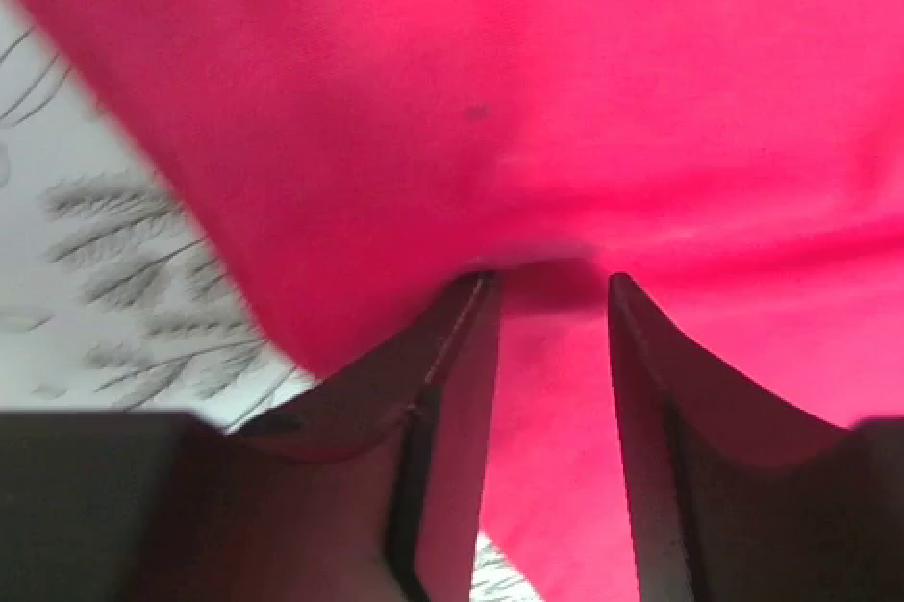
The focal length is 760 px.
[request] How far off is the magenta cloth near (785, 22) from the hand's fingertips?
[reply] 68 mm.
